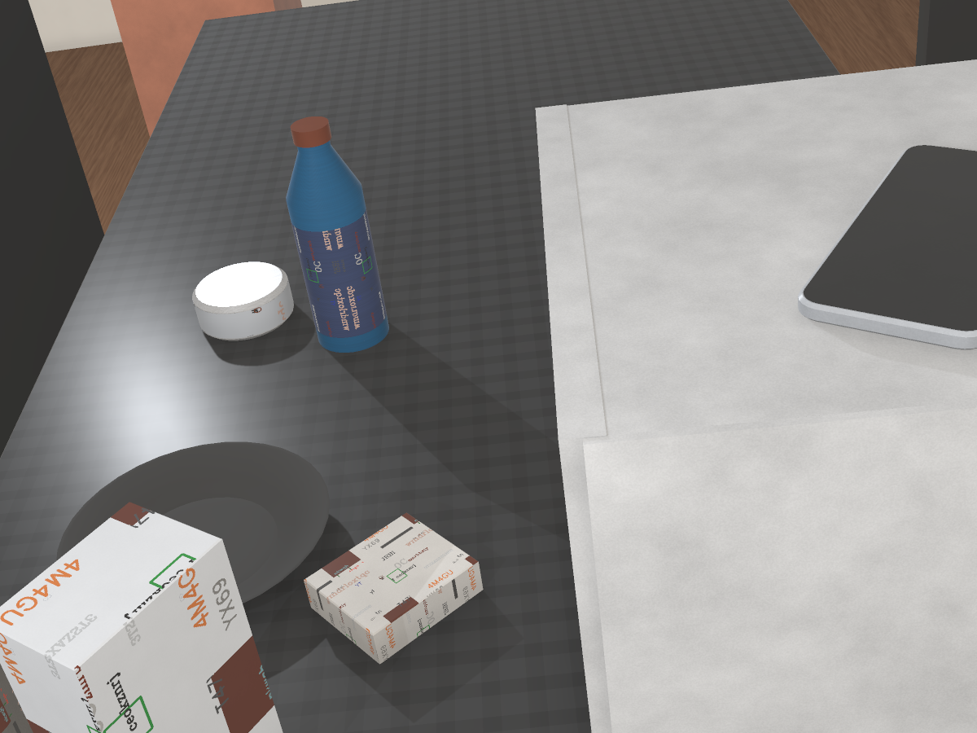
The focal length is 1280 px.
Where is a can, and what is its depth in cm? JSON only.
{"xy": [243, 300], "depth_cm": 110.2}
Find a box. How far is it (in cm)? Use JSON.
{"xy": [393, 586], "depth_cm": 79.7}
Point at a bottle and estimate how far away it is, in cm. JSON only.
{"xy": [335, 243], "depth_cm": 102.1}
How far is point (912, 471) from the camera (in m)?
0.460
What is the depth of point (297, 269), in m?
1.212
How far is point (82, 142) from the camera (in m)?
3.216
